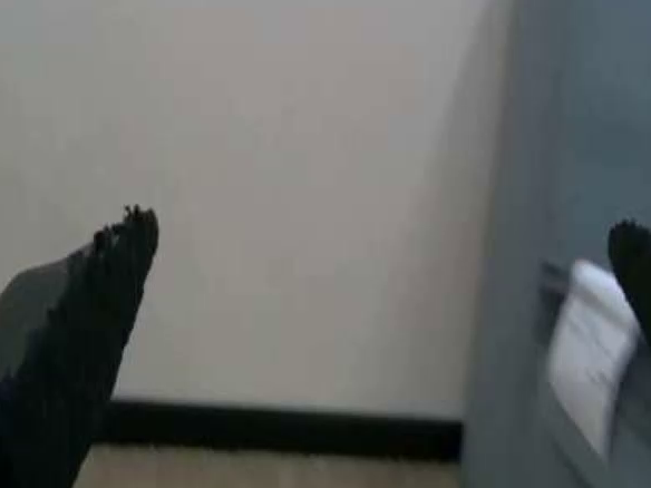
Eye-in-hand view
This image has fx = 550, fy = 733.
Camera-to-surface at (583, 232) range? -> The depth is 55.0cm.
Please report the distance between the lens and the surface at (163, 197). -> Looks like 68.5cm.
Distance between the surface at (163, 197) and the surface at (583, 232) please -> It comes to 48.6cm.
What's the as-the-crow-flies distance from the surface at (184, 110) to the surface at (418, 159)? -> Around 30.1cm, point to point.
